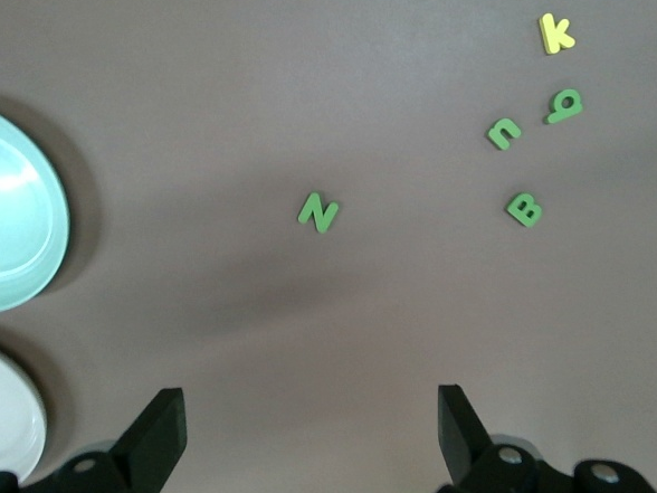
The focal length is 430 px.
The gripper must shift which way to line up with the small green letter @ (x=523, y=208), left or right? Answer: right
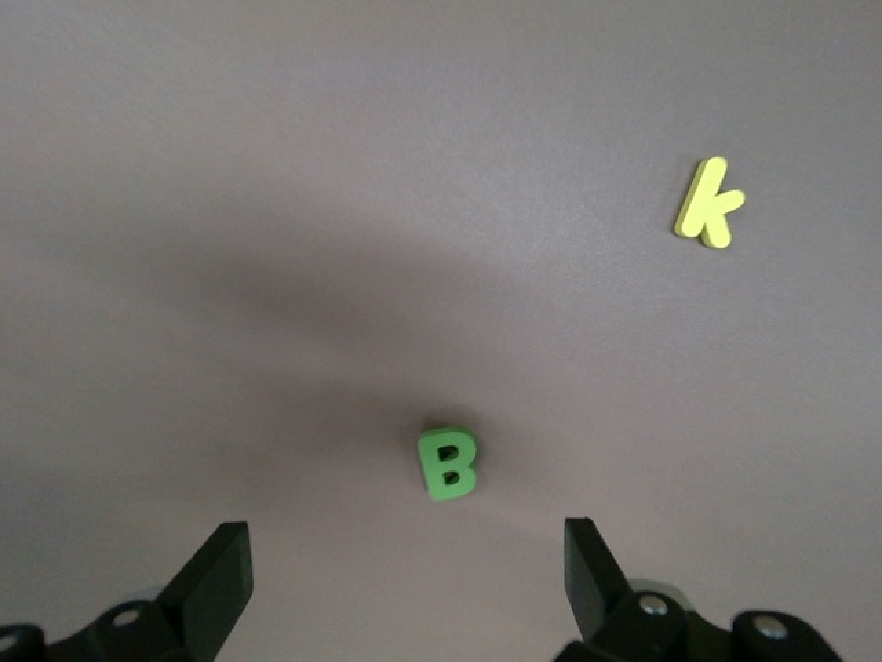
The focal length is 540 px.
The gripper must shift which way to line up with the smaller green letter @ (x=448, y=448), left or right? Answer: right
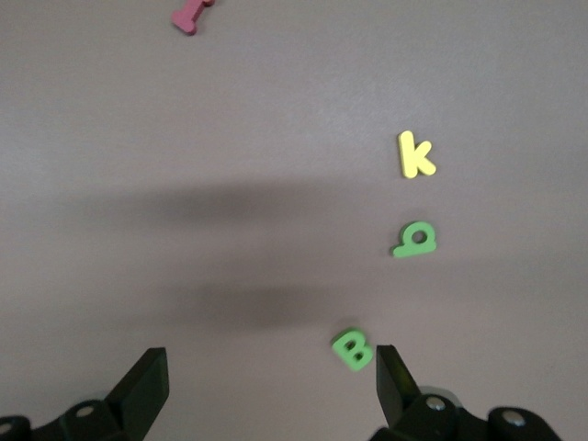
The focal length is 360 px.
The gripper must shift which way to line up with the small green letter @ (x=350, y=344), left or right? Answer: right
